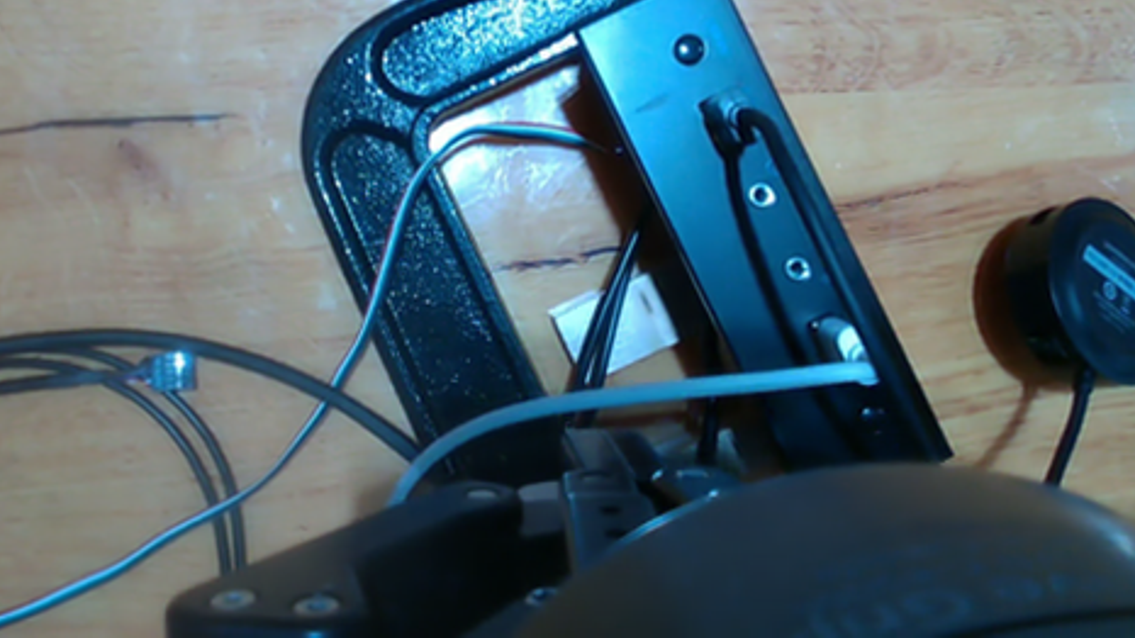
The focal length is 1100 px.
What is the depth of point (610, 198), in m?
0.38
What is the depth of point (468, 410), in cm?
37.7
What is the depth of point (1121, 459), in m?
0.38
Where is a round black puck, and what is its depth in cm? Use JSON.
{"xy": [1089, 293], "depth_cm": 34.2}
